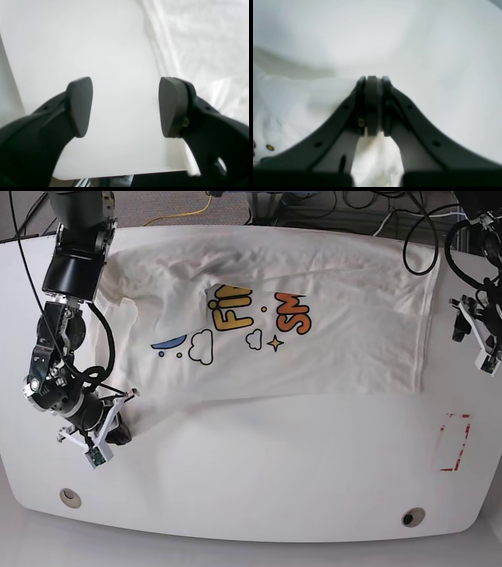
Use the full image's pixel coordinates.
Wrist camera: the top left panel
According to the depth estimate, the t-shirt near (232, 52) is 18.9 cm from the camera.
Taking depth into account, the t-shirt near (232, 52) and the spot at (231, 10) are 5.6 cm apart.
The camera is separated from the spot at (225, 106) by 19.9 cm.
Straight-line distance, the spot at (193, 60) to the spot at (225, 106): 8.1 cm.
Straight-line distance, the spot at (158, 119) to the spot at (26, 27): 31.9 cm.
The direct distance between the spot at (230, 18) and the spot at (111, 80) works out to 19.7 cm.
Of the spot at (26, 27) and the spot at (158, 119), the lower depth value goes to the spot at (158, 119).
